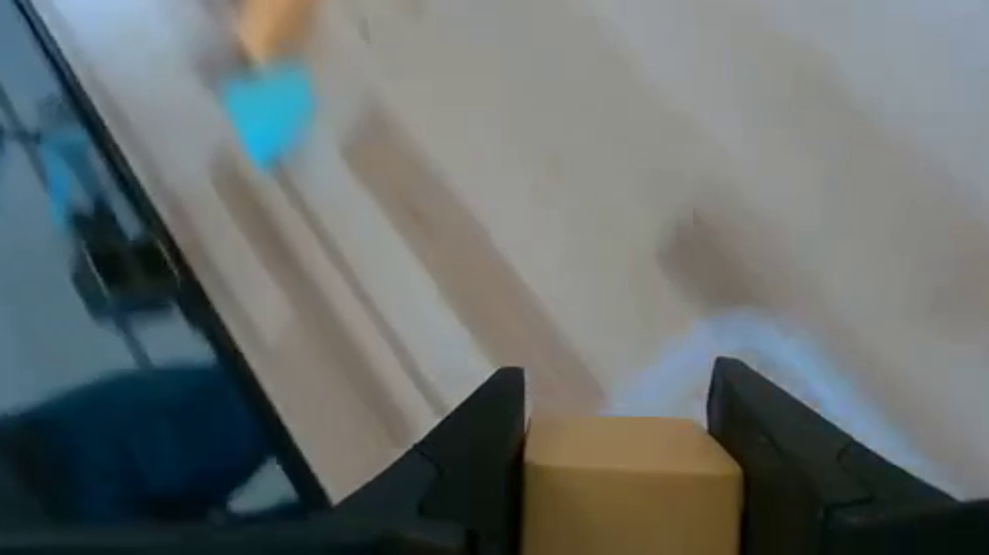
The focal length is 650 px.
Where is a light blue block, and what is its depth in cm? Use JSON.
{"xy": [267, 97], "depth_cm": 33.1}
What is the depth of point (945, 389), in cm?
20.2
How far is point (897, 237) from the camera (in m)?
0.204
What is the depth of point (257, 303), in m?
0.374
